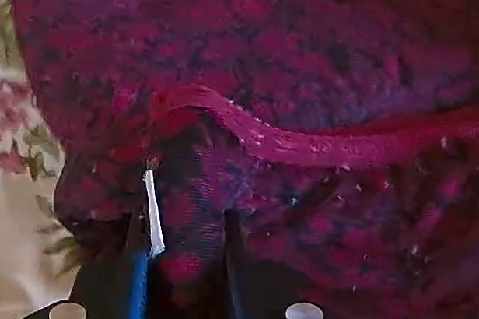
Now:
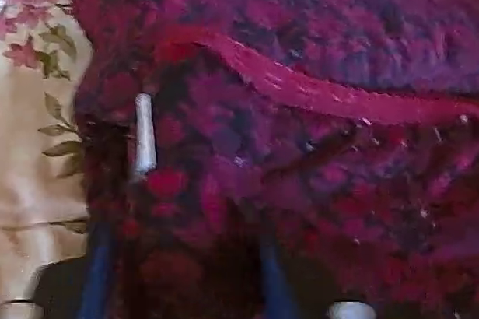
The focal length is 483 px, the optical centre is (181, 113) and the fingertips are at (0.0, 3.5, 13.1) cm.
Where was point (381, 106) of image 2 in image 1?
[358, 148]
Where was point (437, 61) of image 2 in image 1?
[393, 88]
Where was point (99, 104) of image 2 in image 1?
[74, 207]
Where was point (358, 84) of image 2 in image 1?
[324, 131]
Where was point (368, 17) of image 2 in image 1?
[316, 61]
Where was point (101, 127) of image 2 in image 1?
[85, 225]
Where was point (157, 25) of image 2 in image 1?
[113, 121]
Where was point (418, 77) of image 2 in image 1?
[377, 109]
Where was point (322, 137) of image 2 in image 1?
[305, 189]
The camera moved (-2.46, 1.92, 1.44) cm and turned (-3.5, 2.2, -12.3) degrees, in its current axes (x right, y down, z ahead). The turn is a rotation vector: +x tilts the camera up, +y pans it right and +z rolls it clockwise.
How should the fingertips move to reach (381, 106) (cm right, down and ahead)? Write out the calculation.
In image 1: (358, 148)
Lens distortion: too large to triangulate
Depth ≈ 17.4 cm
Right of the camera ≈ 7.7 cm
Down from the camera ≈ -0.2 cm
Offset = (right, down, depth) - fingertips = (7.7, -0.2, 17.4) - (0.0, 3.5, 13.1) = (7.7, -3.7, 4.3) cm
Between the fingers? no
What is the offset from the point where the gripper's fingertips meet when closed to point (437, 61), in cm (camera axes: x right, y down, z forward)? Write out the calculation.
In image 1: (393, 88)
Lens distortion: too large to triangulate
Depth ≈ 19.0 cm
Right of the camera ≈ 11.2 cm
Down from the camera ≈ -2.3 cm
Offset = (right, down, depth) - fingertips = (11.2, -2.3, 19.0) - (0.0, 3.5, 13.1) = (11.2, -5.8, 5.9) cm
Between the fingers? no
